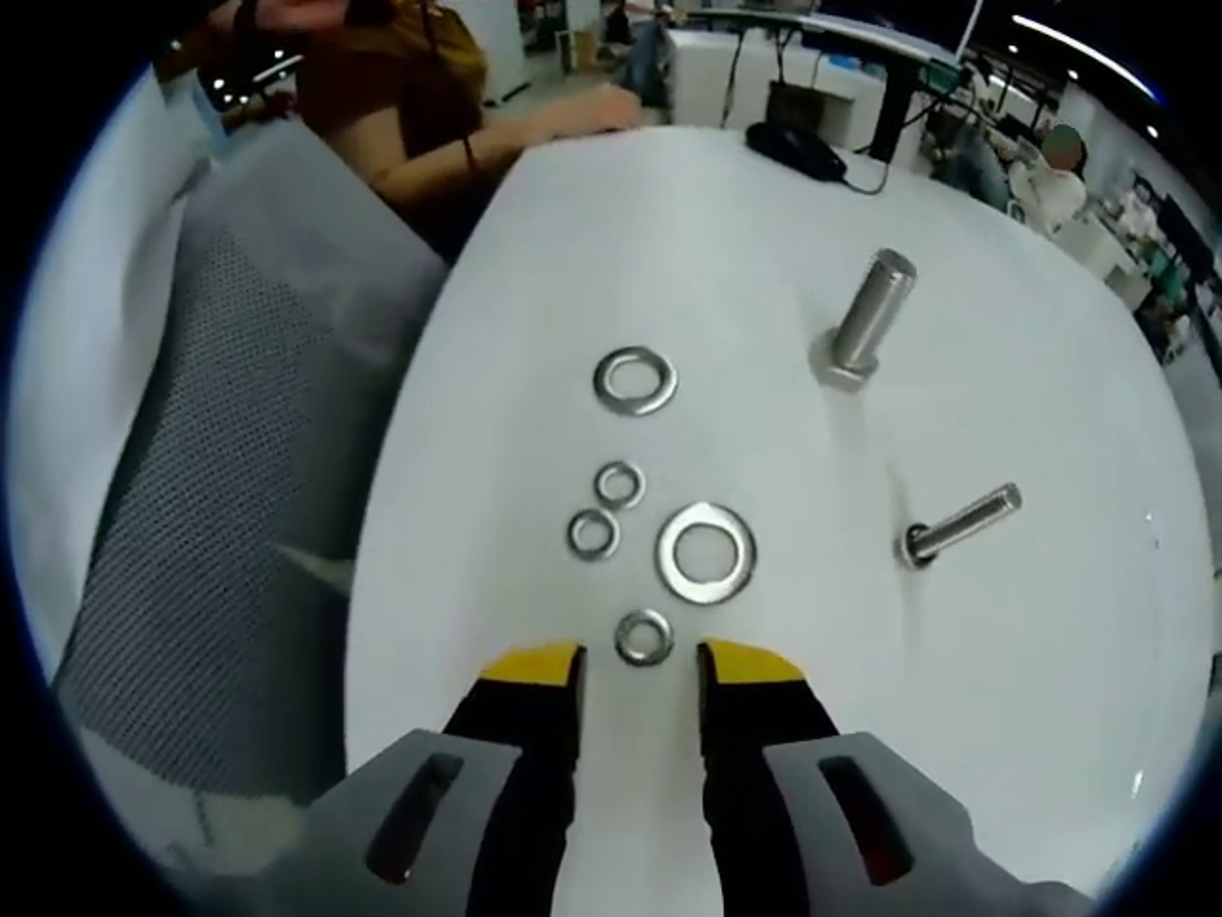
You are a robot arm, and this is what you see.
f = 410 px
Before I do anything, I need to know how wide the small silver steel washer seen at <596, 516> is.
19 millimeters

What's the depth to the small silver steel washer seen at <596, 516>?
(A) 147 millimeters
(B) 100 millimeters
A

